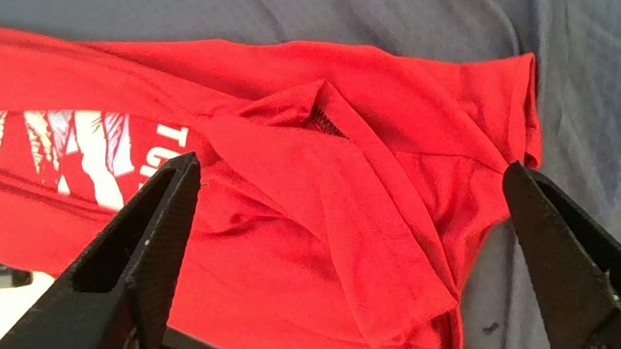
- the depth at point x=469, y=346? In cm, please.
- ~24.0 cm.
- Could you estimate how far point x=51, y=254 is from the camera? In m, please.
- ~0.318 m.
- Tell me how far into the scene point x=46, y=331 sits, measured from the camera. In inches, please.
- ~2.5 in.
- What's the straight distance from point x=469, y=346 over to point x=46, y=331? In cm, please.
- ~23.2 cm.
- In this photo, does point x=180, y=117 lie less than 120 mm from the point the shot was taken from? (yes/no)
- No.
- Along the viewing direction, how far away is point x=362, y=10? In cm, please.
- ~26.7 cm.
